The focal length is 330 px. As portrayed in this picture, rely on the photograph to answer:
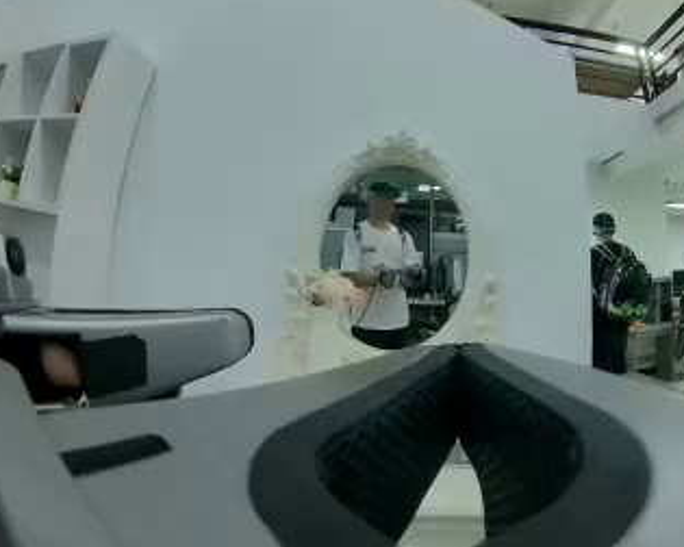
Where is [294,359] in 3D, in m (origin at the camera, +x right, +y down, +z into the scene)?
(-0.140, 0.243, 1.000)

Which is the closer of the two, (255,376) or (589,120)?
(255,376)

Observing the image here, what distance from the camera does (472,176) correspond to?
908 mm

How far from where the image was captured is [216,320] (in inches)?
6.13

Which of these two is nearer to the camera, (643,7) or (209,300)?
(209,300)

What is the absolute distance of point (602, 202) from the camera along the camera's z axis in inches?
117.58

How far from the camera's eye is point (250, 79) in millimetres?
1047

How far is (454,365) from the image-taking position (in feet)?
0.351

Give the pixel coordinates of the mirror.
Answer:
[396,244]

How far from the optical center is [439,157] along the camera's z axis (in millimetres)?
921

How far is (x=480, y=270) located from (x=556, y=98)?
69.0cm

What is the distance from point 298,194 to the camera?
1.020 metres

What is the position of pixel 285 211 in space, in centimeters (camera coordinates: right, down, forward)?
(-17.4, -18.1, 102.7)

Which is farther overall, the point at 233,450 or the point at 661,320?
the point at 661,320

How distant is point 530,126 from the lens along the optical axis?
2.869 ft

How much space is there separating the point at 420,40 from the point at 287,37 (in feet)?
1.581

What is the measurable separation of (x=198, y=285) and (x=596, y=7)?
5.393m

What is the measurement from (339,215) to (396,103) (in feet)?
1.324
